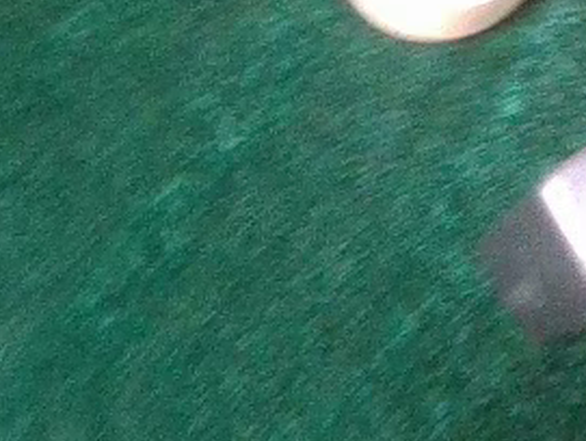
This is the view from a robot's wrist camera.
Prompt: the depth at pixel <107, 353>, in cm?
Response: 37.0 centimeters

Prompt: Looking at this photo, what's the depth of pixel <96, 433>, in cm?
Response: 36.5 centimeters

Prompt: How far away from the viewer does pixel <569, 76> sit, in cm?
Response: 38.7 centimeters

Prompt: What is the true 3D distance from pixel <96, 433> to pixel <416, 403>, in cm?
Response: 9.0 centimeters

